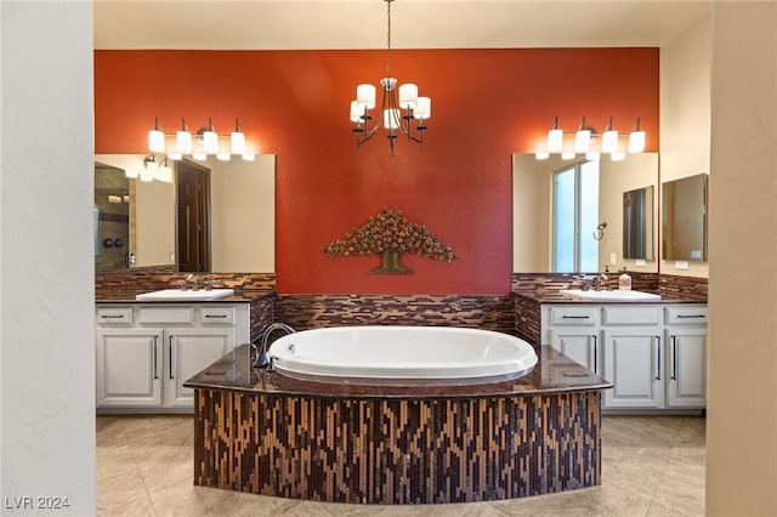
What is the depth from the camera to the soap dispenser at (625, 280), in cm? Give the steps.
Edges: (624, 267), (624, 290)
Actual span across the line of sight ≈ 18.8 cm
Span in the image = 290 - 267 = 23 px
Focal length ≈ 460 px
Distance from the camera = focal length × actual span / span in the image = 460 × 18.8 / 23 = 376.0 cm
